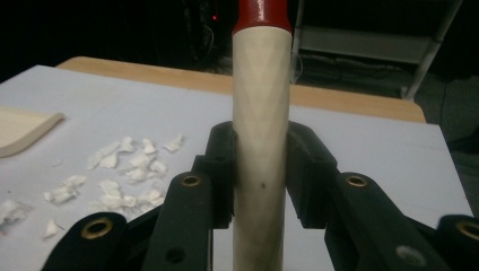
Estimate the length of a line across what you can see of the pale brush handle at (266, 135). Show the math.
Physical size: about 1.8 cm
Edges: (236, 135), (286, 135)
Size in the image = 286 - 236 = 50 px
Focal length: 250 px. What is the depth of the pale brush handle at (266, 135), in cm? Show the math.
Distance from the camera = focal length * physical size / size in the image = 250 * 1.8 / 50 = 9.0 cm
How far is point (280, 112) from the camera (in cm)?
8.9
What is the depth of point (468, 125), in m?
1.397
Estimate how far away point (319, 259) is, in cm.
22.5
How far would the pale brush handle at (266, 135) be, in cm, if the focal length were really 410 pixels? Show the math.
Distance from the camera = focal length * physical size / size in the image = 410 * 1.8 / 50 = 14.8 cm
